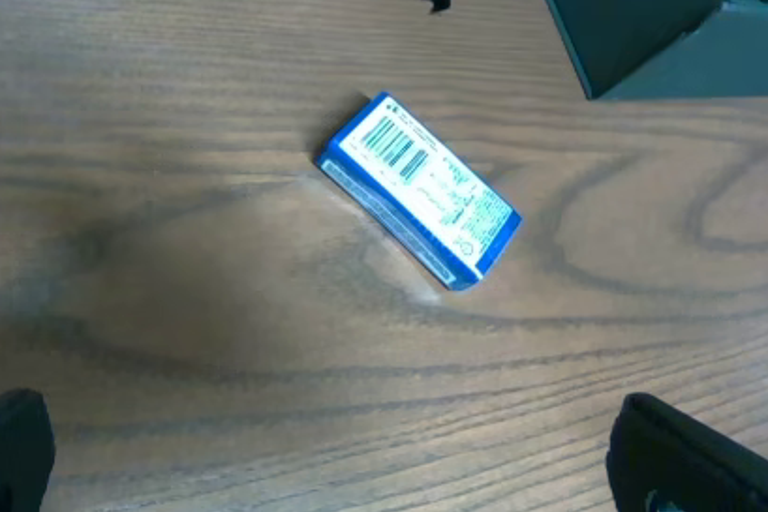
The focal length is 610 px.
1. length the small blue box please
It's about 76mm long.
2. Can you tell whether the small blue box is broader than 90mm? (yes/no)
no
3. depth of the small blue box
The depth is 230mm.
